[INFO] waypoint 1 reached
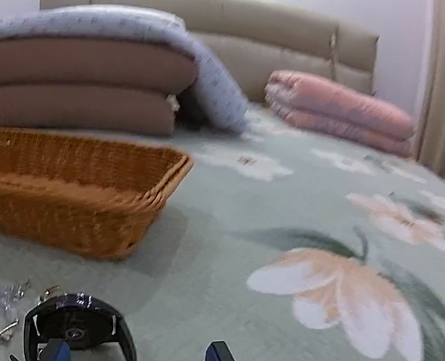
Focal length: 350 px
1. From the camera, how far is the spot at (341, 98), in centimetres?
132.7 centimetres
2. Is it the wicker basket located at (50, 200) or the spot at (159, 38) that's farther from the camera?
the spot at (159, 38)
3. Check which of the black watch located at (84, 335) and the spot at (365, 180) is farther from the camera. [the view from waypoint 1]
the spot at (365, 180)
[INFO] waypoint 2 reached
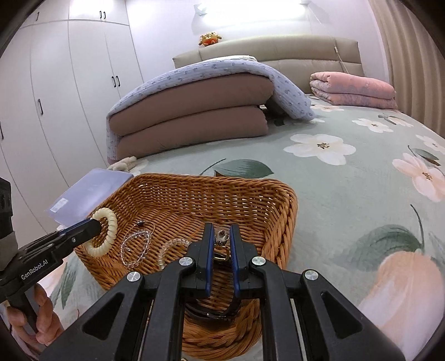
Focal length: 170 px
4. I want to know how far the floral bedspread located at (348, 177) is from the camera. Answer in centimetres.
25.4 centimetres
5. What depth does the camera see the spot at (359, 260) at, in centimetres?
13.3 centimetres
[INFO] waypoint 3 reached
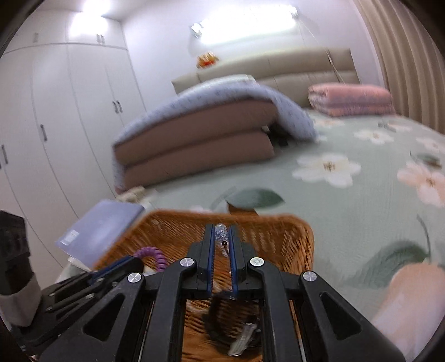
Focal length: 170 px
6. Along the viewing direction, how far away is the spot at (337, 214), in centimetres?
24.2 centimetres
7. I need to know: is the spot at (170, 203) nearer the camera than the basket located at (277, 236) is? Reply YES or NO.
NO
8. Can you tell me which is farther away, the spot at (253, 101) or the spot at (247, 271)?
the spot at (253, 101)
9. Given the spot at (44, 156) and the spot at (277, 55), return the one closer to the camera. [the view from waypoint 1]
the spot at (44, 156)
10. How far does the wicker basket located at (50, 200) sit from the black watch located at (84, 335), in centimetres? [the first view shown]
10.7 centimetres
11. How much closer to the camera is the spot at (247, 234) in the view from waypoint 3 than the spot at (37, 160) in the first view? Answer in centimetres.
18.2 centimetres
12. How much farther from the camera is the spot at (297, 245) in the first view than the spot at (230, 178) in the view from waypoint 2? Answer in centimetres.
14.5 centimetres
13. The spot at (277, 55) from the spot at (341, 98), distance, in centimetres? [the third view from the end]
60.6 centimetres
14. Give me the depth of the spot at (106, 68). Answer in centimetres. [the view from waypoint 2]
106.1 centimetres
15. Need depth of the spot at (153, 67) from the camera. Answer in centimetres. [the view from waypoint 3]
153.1 centimetres
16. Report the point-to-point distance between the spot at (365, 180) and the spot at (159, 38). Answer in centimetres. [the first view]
55.2 centimetres
